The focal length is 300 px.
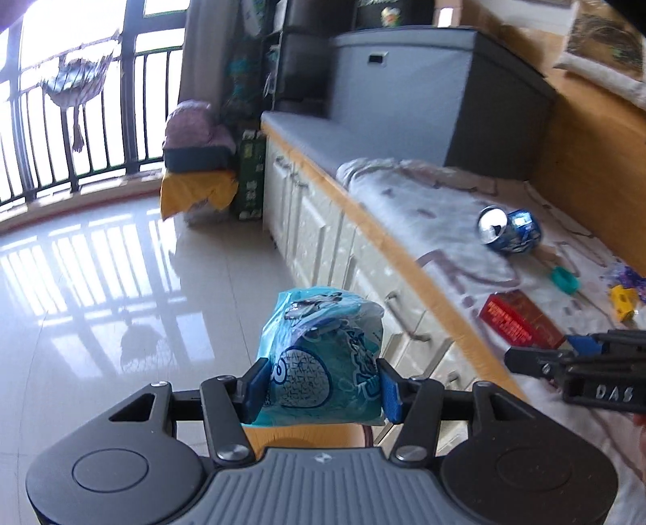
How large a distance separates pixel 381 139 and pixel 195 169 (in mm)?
798

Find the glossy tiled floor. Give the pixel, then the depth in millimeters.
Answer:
(121,283), 978 millimeters

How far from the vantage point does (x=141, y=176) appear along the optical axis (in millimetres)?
1507

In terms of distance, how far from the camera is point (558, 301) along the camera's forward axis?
11.87 inches

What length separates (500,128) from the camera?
524 millimetres

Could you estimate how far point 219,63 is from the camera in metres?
1.139

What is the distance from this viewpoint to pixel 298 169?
2.490ft

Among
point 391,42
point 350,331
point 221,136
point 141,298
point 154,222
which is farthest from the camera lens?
point 154,222

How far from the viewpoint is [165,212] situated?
1142mm

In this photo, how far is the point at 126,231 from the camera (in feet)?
4.074

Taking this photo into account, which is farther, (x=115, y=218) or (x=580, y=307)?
(x=115, y=218)

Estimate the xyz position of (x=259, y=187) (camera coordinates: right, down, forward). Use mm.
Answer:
(-288, -489, 1286)

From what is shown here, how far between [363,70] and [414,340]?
80.4 centimetres

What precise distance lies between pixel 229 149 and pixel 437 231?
42.74 inches

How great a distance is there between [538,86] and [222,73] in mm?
1414

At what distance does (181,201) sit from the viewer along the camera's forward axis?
1.135 m

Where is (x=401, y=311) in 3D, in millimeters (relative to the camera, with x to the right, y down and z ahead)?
(123, 26, 459)

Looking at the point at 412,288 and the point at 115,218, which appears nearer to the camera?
the point at 412,288
